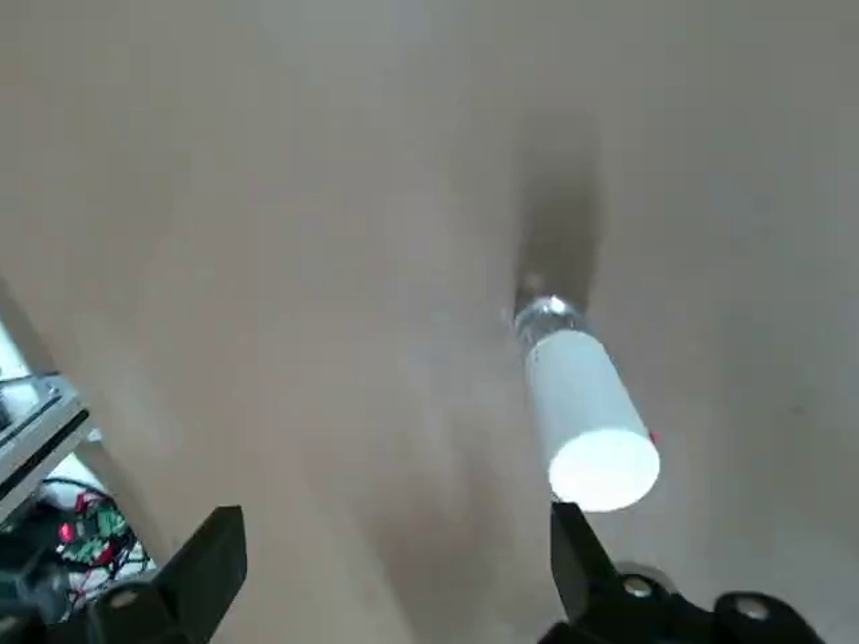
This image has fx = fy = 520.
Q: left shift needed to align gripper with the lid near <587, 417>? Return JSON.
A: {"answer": false}
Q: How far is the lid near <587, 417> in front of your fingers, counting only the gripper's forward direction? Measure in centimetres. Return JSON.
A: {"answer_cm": 11.5}
